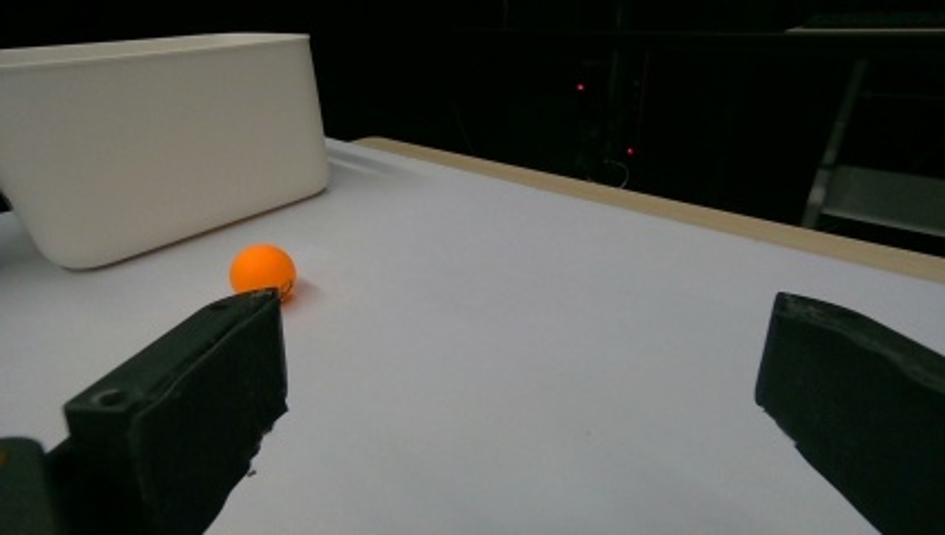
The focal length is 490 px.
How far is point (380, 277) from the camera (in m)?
0.350
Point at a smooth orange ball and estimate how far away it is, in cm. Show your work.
Position in the image: (264, 266)
Opposite edges: (233, 264), (294, 273)
Size in the image = √((294 − 233)² + (273 − 264)²) = 62 px
Actual size ≈ 3.7 cm
Depth = focal length × actual size ÷ size in the image = 490 × 3.7 ÷ 62 = 29.2 cm
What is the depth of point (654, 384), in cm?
24.6
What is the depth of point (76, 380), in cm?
26.4
